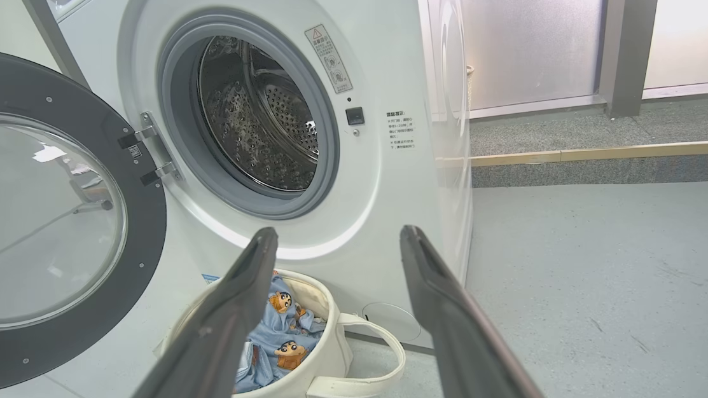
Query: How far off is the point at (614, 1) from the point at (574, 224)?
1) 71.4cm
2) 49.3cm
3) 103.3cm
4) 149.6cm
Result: 1
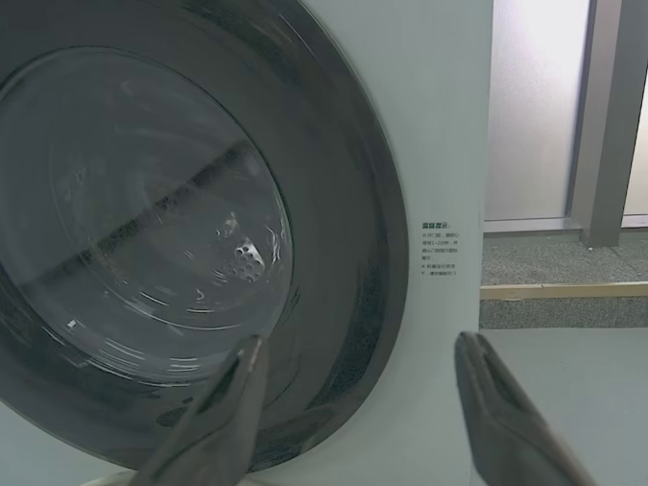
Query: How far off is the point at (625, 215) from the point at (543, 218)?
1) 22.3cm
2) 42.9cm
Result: 1
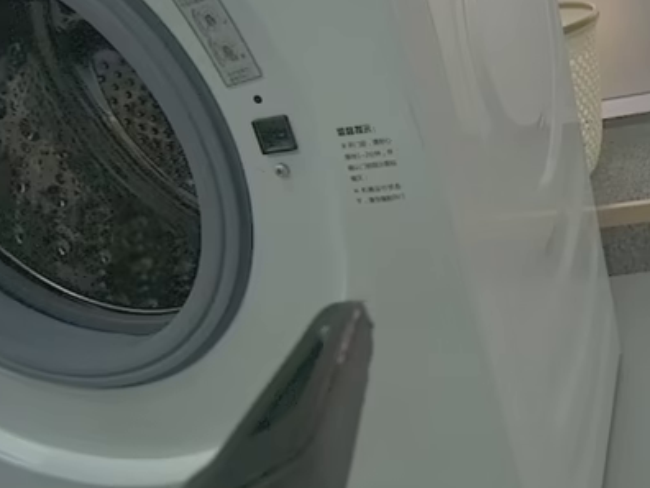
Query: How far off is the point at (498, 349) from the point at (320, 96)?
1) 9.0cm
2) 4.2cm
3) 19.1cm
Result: 3
